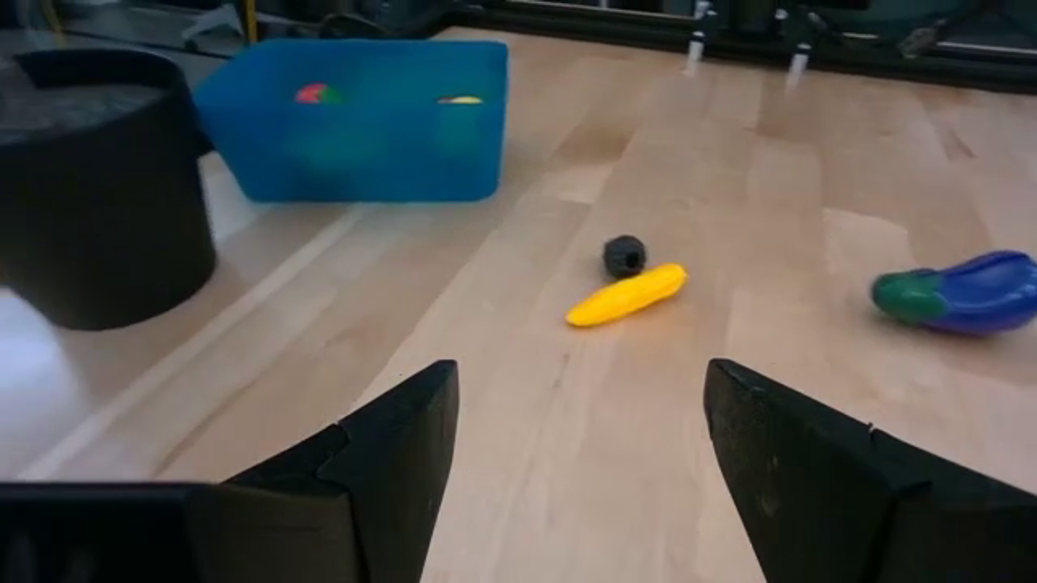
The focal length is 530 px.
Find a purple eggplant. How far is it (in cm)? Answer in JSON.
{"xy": [958, 292], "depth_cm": 23.3}
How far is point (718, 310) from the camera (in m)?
0.260
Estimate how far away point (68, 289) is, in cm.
22.7
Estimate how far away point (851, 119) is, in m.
0.449
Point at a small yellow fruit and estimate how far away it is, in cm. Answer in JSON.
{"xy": [626, 295], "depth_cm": 25.0}
